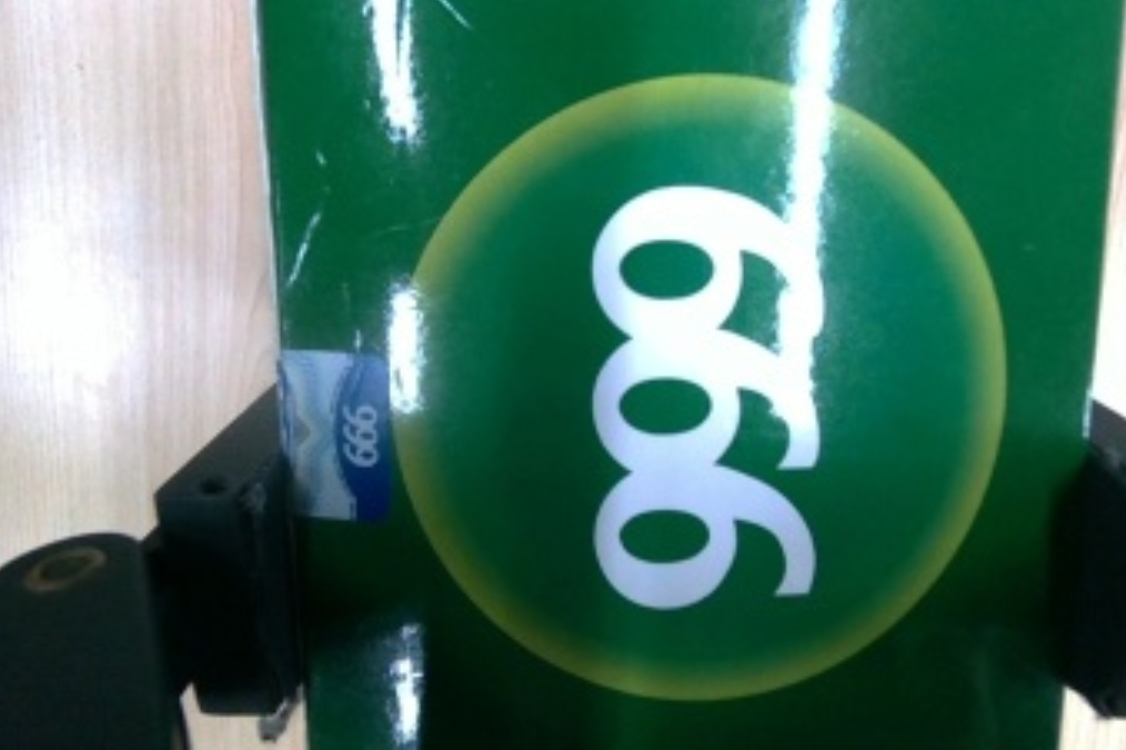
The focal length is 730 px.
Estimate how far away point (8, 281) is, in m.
0.264
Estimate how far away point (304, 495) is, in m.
0.072
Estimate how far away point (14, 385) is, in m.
0.270
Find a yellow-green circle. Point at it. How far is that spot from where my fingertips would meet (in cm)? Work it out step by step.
Where the fingertips would meet: pixel (658, 391), depth ~ 11.2 cm
Yellow-green circle: pixel (654, 108), depth ~ 6.6 cm
Forward = object depth - fingertip depth = 6.6 - 11.2 = -4.6 cm
Right of the fingertips ~ -0.4 cm
Down from the fingertips ~ -2.9 cm
Distance = sqrt(forward**2 + right**2 + down**2) = sqrt((-4.6)**2 + (-0.4)**2 + (-2.9)**2) = 5.5 cm
